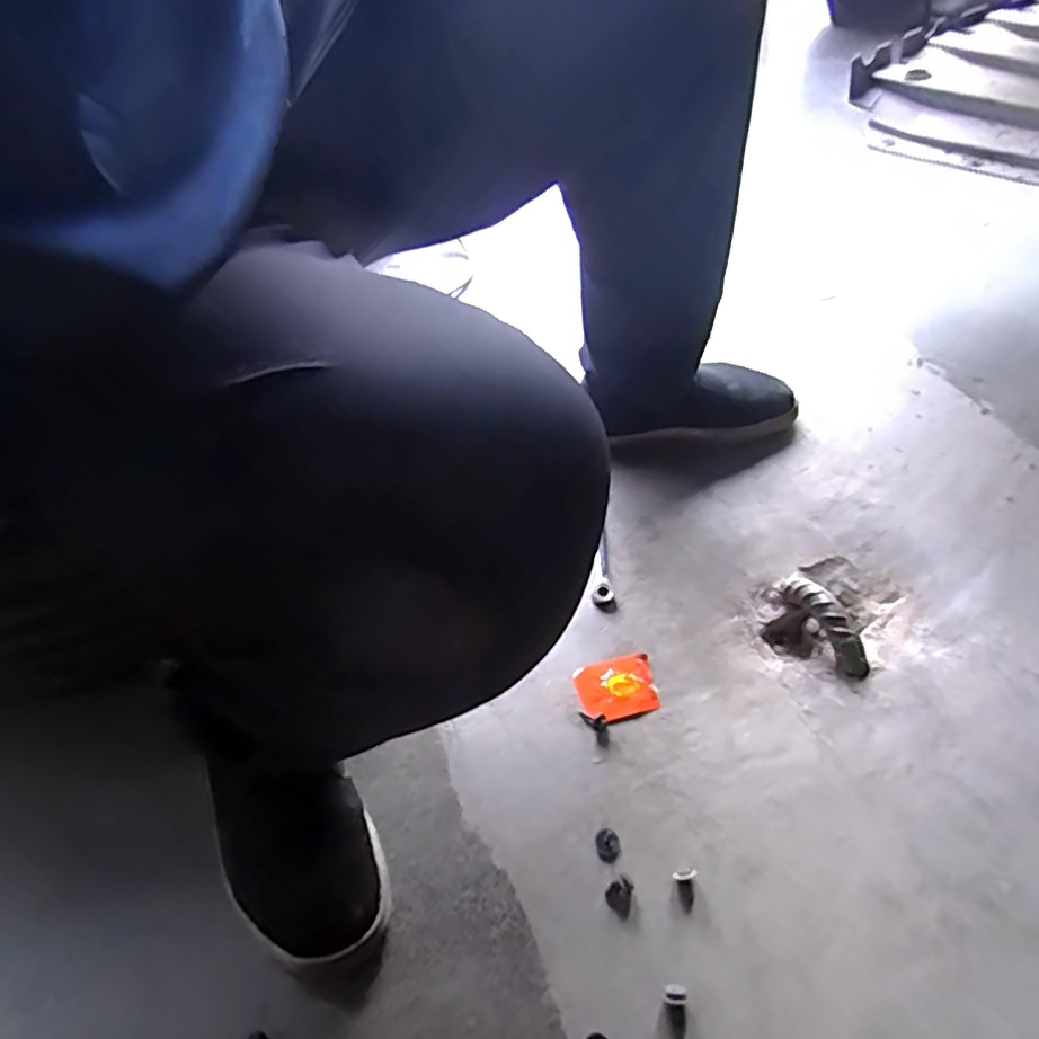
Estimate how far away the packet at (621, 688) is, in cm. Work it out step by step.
Opposite edges: (577, 698), (653, 676)
Physical size ≈ 7.3 cm
Apparent size = sqrt((653 - 577)^2 + (698 - 676)^2) = 79 px
Focal length ≈ 670 px
Depth = focal length * physical size / apparent size = 670 * 7.3 / 79 = 61.9 cm
